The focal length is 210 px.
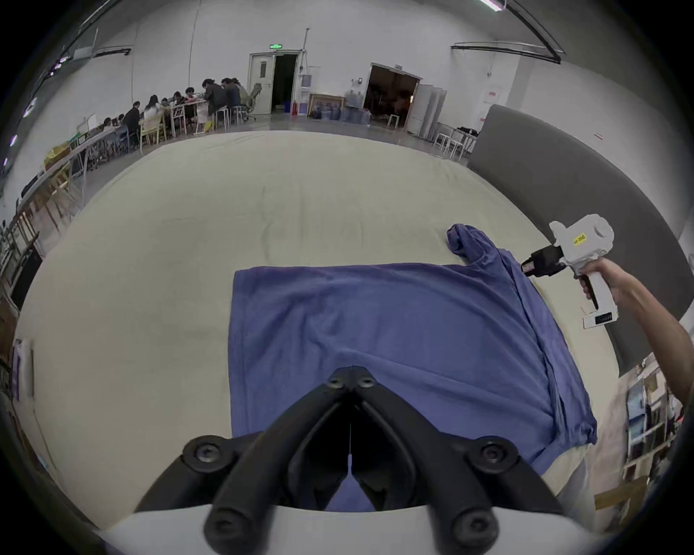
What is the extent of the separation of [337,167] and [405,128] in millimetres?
7215

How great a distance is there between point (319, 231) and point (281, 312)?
0.540 ft

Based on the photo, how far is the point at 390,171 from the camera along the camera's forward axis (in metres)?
0.624

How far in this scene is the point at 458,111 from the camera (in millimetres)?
4966

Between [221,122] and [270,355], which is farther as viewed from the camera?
[221,122]

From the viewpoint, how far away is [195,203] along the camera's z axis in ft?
1.132

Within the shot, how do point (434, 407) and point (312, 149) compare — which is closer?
point (434, 407)

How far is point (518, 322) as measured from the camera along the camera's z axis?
0.267 metres

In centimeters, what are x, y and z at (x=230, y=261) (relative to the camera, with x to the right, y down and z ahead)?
(-16.7, -2.4, 26.4)

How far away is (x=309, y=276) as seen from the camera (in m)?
0.266

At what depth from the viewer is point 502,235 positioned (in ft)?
1.648

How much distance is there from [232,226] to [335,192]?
239 millimetres

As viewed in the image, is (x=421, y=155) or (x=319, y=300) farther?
(x=421, y=155)

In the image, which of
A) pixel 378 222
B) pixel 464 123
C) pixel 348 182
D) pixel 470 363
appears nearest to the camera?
pixel 470 363

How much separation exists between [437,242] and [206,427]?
18.04 inches

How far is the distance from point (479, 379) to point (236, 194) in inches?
21.10

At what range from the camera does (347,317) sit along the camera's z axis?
9.26 inches

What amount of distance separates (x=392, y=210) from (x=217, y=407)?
457 millimetres

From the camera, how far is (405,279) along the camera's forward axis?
0.289 metres

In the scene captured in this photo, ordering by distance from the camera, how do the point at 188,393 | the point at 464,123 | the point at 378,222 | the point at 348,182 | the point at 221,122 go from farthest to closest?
the point at 464,123
the point at 221,122
the point at 348,182
the point at 378,222
the point at 188,393

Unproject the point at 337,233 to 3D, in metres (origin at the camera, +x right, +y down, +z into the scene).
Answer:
(-0.017, -0.075, 0.341)

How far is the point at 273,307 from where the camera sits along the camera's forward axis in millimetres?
226

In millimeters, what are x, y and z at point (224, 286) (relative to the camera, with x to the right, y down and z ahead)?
(-159, 11, 236)
